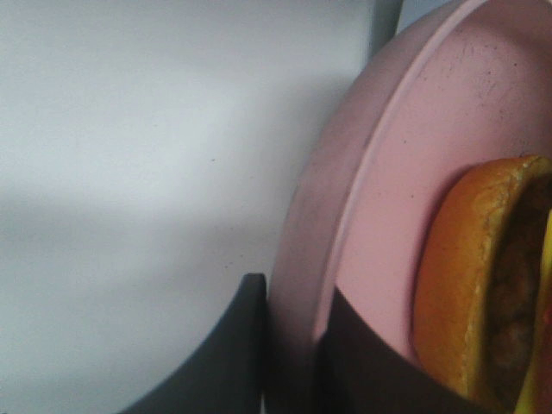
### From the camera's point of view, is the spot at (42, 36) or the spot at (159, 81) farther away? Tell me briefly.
The spot at (159, 81), by depth.

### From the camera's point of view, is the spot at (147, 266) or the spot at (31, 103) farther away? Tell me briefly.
The spot at (147, 266), by depth.

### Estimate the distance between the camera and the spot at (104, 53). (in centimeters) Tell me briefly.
Its depth is about 15.4 cm.

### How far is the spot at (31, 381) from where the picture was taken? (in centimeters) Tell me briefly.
15.0 cm, roughly.

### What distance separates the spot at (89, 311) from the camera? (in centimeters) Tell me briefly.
It's roughly 15.9 cm from the lens.

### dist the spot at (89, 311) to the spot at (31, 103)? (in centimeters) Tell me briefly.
It's about 7.6 cm.

